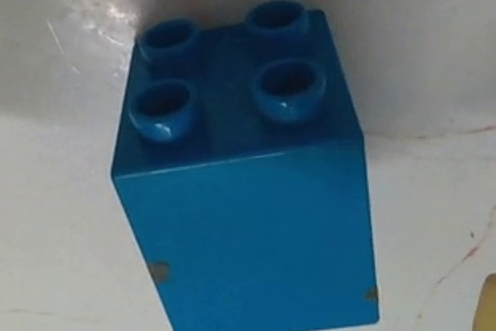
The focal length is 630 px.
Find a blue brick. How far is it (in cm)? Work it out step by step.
Location: (247, 177)
Edge pixels: (114, 187), (364, 158)
Apparent size = √((364 − 114)² + (187 − 158)²) = 252 px
Actual size ≈ 3.2 cm
Distance = focal length × actual size / apparent size = 630 × 3.2 / 252 = 8.0 cm
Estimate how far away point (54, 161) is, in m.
0.118
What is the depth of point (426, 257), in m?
0.132
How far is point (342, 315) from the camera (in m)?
0.098
